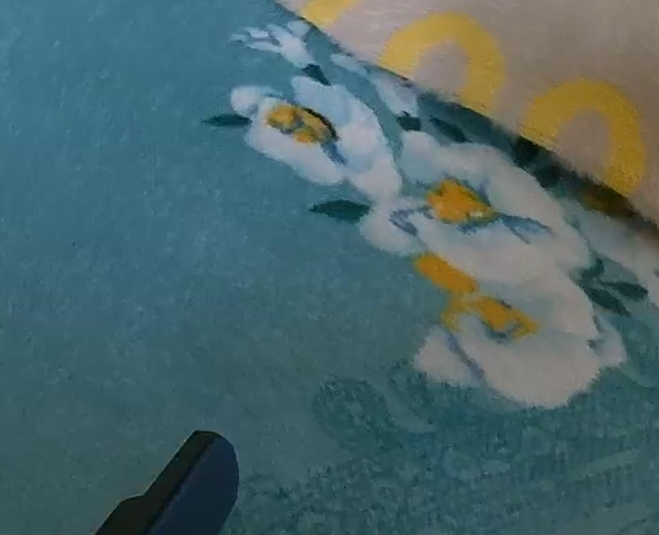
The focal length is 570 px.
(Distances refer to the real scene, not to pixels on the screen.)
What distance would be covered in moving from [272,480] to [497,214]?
121mm

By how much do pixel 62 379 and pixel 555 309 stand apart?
0.154 meters

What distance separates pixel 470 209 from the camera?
0.194 m

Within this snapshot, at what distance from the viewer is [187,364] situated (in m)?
0.144

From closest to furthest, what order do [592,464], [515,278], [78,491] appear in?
1. [78,491]
2. [592,464]
3. [515,278]

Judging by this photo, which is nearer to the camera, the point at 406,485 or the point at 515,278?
the point at 406,485

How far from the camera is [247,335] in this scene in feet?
0.499

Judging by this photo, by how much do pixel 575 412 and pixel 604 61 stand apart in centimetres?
13.3

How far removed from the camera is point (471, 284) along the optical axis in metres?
0.178

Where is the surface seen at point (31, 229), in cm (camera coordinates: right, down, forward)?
(-8.9, -1.1, 15.2)

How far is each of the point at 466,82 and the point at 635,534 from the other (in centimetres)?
17.2

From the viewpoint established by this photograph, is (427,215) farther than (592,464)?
Yes

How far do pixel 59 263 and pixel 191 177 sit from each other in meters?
0.049

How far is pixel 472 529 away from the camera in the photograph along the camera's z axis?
0.137 metres

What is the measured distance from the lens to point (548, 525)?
0.141 meters

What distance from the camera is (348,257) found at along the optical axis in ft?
0.565

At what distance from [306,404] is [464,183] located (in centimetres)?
10.1

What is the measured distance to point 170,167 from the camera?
0.570 ft

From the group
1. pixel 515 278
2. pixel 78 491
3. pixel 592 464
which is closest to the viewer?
pixel 78 491

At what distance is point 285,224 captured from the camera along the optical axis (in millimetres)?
173

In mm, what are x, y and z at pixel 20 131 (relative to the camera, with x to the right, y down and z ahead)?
(-106, -44, 167)

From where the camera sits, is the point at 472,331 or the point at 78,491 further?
the point at 472,331

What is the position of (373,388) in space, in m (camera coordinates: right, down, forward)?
(0.012, 0.033, 0.152)
